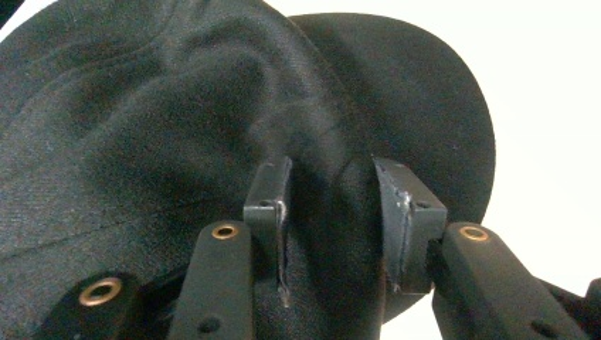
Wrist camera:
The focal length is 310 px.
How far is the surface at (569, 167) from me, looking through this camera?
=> 26.7 centimeters.
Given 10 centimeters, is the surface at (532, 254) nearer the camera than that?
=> No.
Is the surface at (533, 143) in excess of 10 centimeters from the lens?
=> Yes.
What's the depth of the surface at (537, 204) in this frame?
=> 26.9 centimeters.
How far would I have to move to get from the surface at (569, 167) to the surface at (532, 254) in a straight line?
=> 8.2 centimeters.
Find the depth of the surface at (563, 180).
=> 26.8 centimeters.
